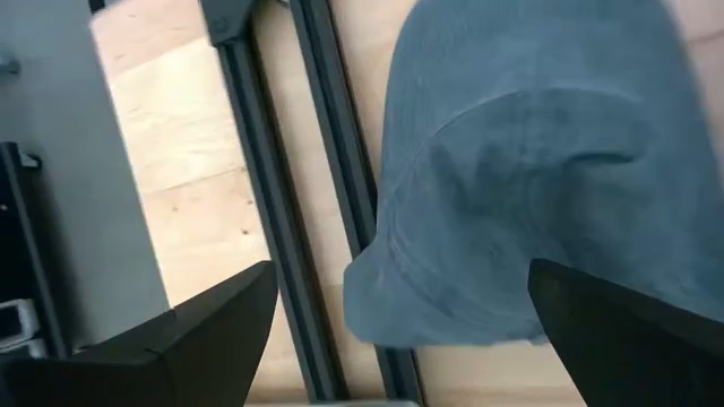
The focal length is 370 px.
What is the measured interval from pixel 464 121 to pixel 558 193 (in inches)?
2.01

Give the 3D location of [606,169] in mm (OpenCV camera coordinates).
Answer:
(101, -16, 151)

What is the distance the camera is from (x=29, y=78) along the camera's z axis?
1.362 metres

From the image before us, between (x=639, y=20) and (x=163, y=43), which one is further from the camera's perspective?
(x=163, y=43)

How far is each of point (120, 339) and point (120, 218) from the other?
1.514 m

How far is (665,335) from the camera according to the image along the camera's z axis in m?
0.062

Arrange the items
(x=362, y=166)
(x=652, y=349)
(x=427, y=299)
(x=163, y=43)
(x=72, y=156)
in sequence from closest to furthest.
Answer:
(x=652, y=349) → (x=427, y=299) → (x=362, y=166) → (x=163, y=43) → (x=72, y=156)

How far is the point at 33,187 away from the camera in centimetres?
139.5

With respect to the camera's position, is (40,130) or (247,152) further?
(40,130)

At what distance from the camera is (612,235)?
156mm

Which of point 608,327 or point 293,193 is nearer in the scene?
point 608,327

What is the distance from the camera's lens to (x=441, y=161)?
0.549 feet

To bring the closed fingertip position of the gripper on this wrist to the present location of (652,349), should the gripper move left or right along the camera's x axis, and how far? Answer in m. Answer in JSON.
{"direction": "right", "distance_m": 0.041}

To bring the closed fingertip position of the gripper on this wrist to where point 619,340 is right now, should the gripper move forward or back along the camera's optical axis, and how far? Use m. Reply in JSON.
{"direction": "back", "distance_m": 0.037}

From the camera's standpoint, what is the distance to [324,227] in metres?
0.233

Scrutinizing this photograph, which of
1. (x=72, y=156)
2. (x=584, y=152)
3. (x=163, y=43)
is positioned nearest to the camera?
(x=584, y=152)

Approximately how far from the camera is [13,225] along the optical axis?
1344 millimetres

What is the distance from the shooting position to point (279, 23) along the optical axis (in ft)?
0.724

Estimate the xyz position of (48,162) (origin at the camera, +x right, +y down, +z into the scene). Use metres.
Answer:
(-1.212, -0.172, 1.387)

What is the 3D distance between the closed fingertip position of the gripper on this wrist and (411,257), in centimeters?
6.2

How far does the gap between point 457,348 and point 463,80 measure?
0.161 m

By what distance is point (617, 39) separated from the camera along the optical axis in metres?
0.155

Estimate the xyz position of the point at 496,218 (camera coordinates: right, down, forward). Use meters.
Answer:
(0.058, 0.005, 0.161)

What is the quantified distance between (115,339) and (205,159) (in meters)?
0.202

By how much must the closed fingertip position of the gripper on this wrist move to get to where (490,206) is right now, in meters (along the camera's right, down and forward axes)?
(0.045, -0.019, 0.052)

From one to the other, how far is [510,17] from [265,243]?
0.618ft

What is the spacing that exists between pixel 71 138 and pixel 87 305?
0.655 metres
